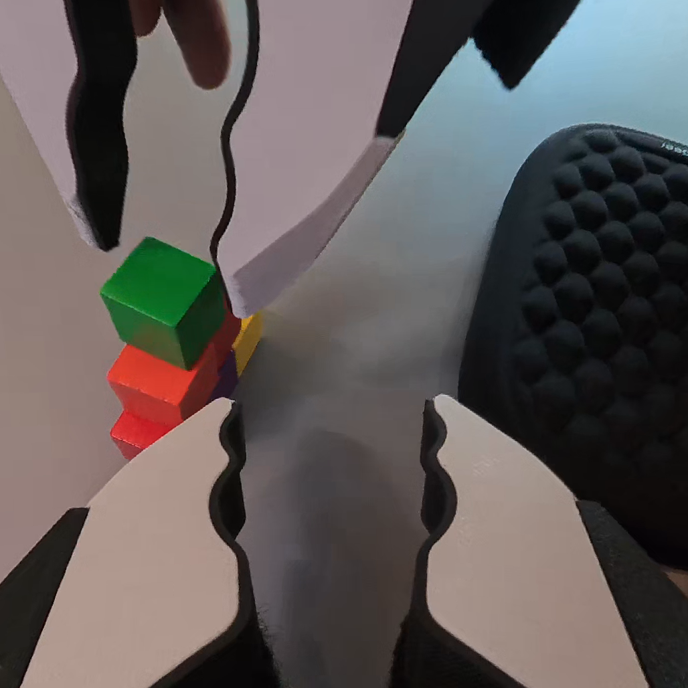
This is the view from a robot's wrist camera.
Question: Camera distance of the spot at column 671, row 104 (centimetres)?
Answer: Maybe 30.1 centimetres.

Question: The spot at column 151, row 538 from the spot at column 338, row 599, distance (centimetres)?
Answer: They're about 8.8 centimetres apart.

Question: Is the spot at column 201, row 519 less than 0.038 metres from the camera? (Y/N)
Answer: N

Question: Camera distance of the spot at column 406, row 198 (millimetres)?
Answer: Its depth is about 244 millimetres.

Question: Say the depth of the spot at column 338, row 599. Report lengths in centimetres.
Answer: It's roughly 15.0 centimetres from the lens.

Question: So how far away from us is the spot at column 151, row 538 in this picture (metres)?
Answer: I'd say 0.081 metres.

